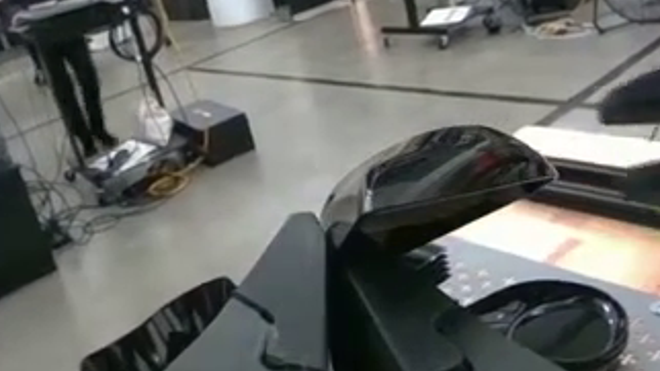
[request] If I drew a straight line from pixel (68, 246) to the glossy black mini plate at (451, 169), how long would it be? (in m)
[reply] 3.047
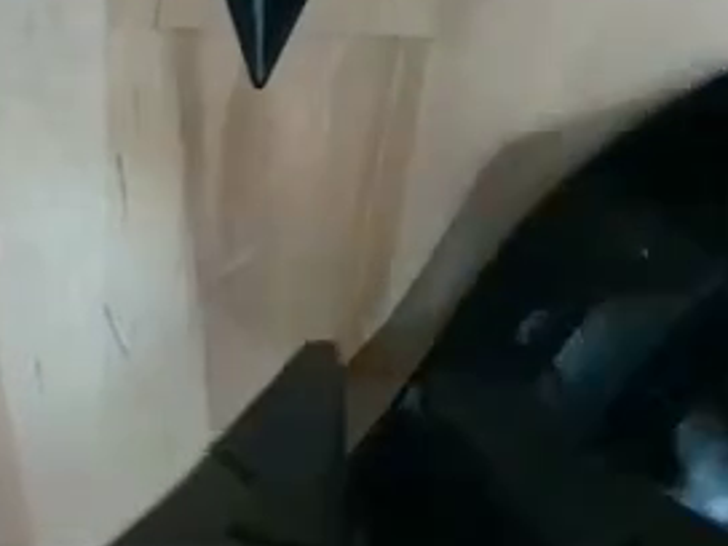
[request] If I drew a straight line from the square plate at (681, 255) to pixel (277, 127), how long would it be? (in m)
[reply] 0.063
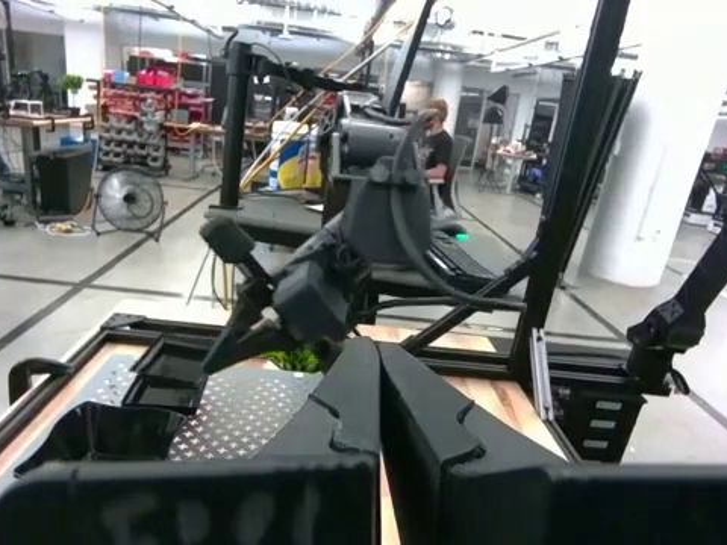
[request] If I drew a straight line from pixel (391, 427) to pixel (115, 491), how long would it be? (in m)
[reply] 0.057
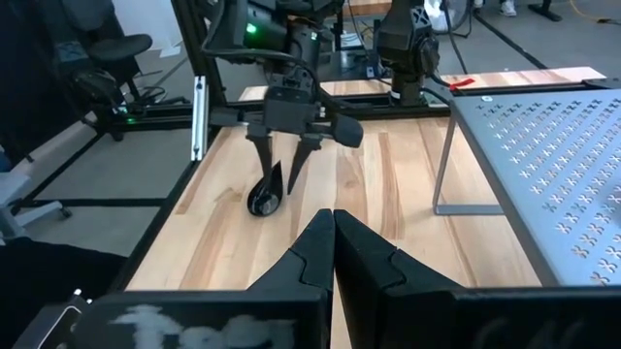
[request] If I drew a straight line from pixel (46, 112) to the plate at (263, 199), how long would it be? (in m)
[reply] 2.918
